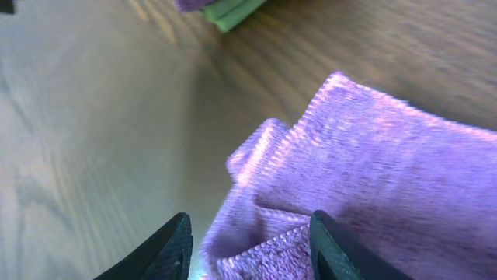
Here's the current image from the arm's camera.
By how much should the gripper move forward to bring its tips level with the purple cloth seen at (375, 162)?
Around 4.9 centimetres.
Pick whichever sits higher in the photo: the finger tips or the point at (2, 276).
The finger tips.
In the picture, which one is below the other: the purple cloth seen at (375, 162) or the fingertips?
The fingertips.
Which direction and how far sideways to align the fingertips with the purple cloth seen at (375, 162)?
Right 7.1 centimetres.
